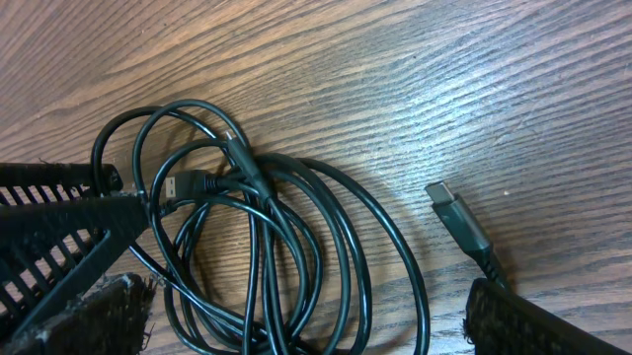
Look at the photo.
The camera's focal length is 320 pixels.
- In the wrist cam, what up/down offset separates the end effector's pointing axis from the small plug near (x=452, y=211) (meters)?
- 0.012 m up relative to the gripper axis.
- How far to go forward till I'm level with the small plug near (x=452, y=211) (meters)?
- Looks like 0.027 m.
- How far does the small plug near (x=452, y=211) sit to either side of the jaws (meters)?
- About 0.050 m to the right.
